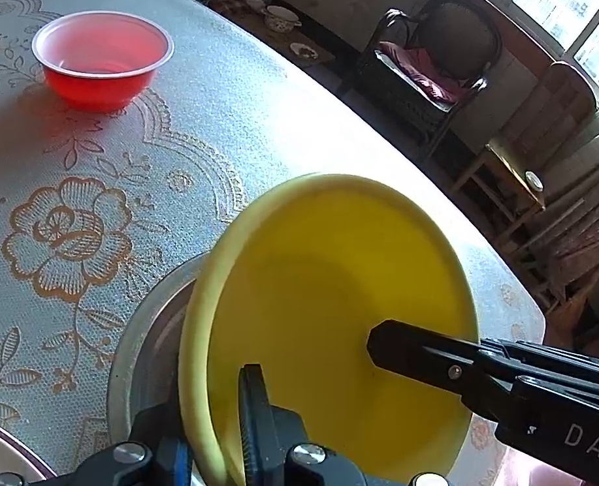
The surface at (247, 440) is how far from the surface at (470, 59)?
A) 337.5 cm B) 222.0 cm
B) 222.0 cm
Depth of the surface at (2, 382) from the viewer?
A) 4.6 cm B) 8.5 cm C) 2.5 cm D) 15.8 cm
D) 15.8 cm
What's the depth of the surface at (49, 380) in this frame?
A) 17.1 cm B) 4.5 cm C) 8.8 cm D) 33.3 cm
A) 17.1 cm
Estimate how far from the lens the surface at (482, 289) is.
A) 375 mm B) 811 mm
A) 375 mm
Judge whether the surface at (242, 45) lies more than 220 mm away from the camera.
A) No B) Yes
B) Yes
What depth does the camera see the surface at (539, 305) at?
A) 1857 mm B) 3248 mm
A) 1857 mm
